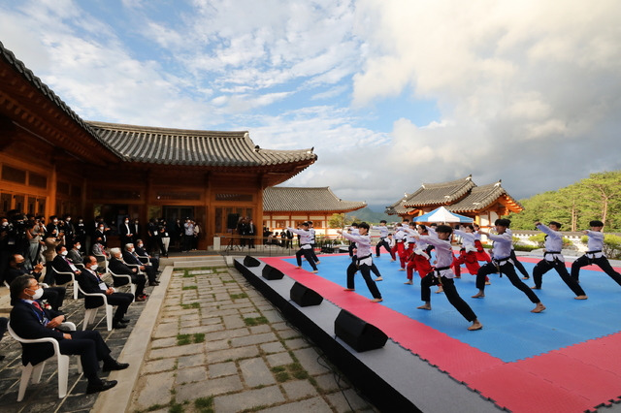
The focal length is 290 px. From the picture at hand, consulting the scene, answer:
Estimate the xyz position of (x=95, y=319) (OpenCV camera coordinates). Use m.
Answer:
(-3.75, 1.97, 5.03)

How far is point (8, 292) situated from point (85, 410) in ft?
16.2

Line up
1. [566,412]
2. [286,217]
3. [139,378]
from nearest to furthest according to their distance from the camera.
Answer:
1. [566,412]
2. [139,378]
3. [286,217]

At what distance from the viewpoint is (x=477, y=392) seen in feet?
8.61

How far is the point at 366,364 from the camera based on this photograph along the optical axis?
2.94 metres

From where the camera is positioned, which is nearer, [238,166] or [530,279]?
[530,279]

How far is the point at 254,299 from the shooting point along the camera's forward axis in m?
6.55

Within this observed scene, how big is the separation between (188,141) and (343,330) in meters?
15.8

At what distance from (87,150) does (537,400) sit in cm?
1106

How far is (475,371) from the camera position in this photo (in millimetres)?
3062

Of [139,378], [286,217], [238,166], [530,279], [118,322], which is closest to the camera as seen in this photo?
[139,378]

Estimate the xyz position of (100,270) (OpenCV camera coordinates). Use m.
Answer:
(-6.54, 2.01, 8.98)

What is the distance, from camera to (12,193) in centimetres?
705

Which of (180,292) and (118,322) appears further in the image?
(180,292)

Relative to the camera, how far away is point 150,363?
359 cm

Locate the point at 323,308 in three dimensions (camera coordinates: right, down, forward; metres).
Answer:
(0.22, 1.73, 4.86)

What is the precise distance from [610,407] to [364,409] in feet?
6.88

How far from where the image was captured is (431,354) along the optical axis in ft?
11.4

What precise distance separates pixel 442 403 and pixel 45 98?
23.9 ft

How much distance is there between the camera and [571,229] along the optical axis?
3444cm

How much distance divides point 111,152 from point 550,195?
68.6 metres

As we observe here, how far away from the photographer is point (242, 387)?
3.06 metres

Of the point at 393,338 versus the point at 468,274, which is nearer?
the point at 393,338
